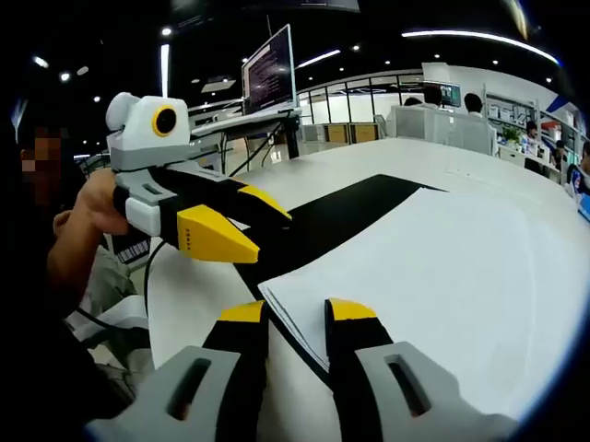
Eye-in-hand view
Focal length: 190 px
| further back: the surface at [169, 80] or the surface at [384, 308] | The surface at [169, 80] |
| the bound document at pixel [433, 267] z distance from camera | 128 mm |
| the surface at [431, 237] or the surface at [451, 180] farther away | The surface at [451, 180] |
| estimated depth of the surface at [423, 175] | 335 mm |
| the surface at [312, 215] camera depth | 243 mm |
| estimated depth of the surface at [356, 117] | 5109 mm |
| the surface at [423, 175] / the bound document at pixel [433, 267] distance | 287 mm |
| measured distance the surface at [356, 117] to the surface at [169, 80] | 5221 mm |
